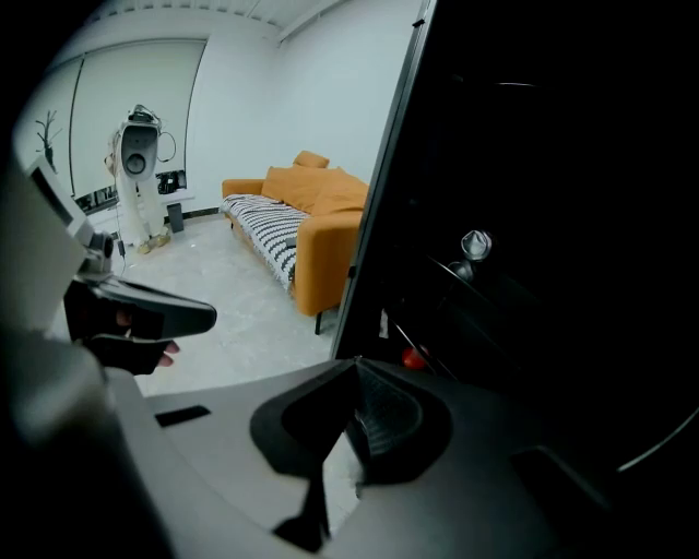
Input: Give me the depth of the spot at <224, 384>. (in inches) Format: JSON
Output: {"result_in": 17.7}
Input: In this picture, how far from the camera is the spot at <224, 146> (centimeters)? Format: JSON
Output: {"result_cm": 135.4}
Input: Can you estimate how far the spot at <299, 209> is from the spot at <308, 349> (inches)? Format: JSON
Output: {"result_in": 39.3}
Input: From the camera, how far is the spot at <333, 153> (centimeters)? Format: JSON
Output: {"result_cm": 106.1}
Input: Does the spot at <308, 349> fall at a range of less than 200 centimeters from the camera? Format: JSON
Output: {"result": true}
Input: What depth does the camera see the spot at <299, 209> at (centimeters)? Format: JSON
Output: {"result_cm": 117.0}
